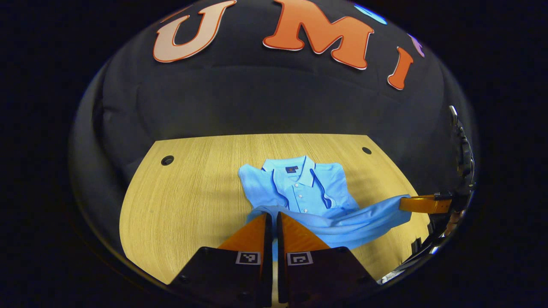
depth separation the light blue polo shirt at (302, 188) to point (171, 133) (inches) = 3.8
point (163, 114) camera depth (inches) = 14.8
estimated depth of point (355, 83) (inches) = 14.7
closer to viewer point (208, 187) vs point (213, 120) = point (208, 187)
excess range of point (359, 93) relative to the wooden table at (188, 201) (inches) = 4.7
